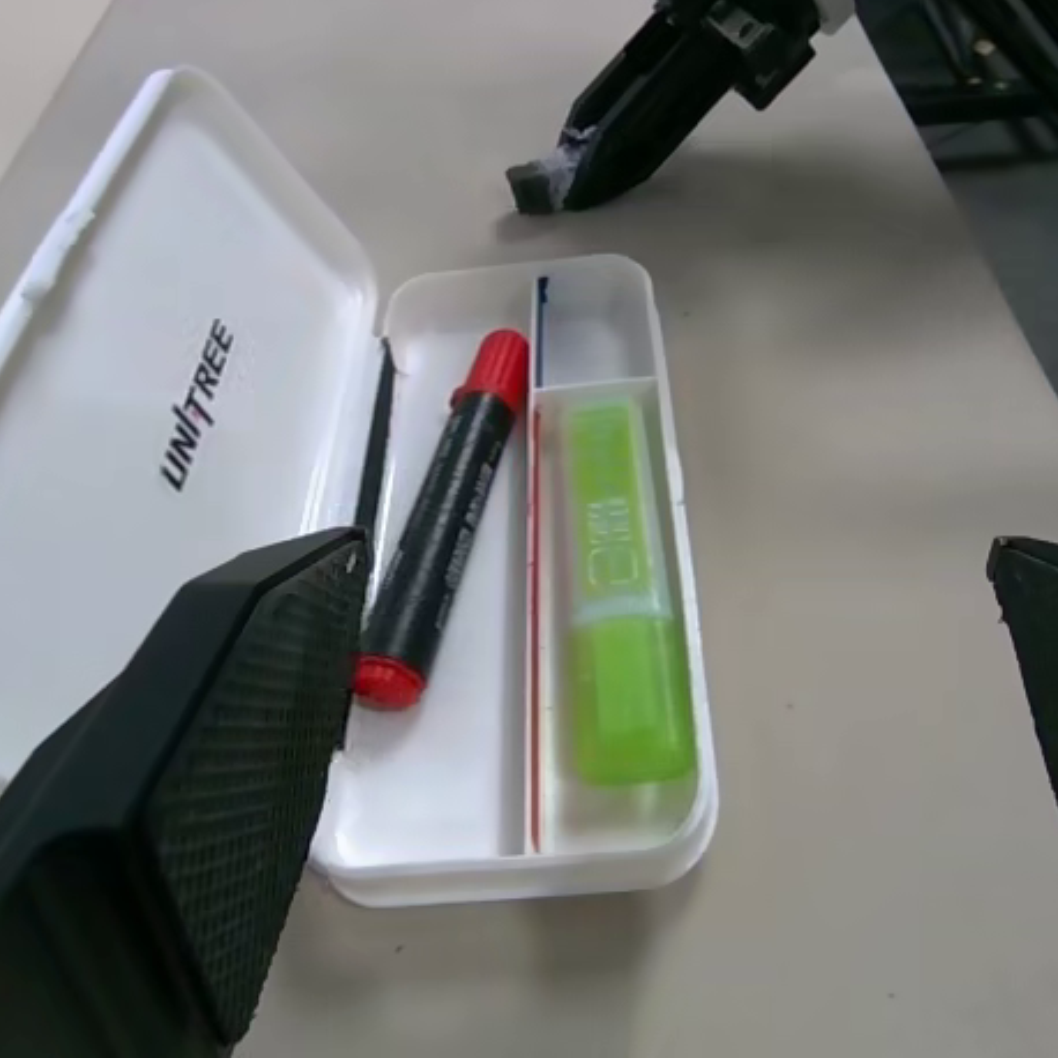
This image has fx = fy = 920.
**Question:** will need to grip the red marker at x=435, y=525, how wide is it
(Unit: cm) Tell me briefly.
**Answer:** The width of the red marker at x=435, y=525 is 1.6 cm.

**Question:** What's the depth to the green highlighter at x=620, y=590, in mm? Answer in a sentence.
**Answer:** The camera sees the green highlighter at x=620, y=590 at a depth of 206 mm.

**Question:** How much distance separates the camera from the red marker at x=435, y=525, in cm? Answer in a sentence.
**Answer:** From where the picture was taken, the red marker at x=435, y=525 is about 22.4 cm away.

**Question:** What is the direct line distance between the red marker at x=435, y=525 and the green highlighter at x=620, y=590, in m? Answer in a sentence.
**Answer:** The red marker at x=435, y=525 and the green highlighter at x=620, y=590 sit about 0.051 m from each other.

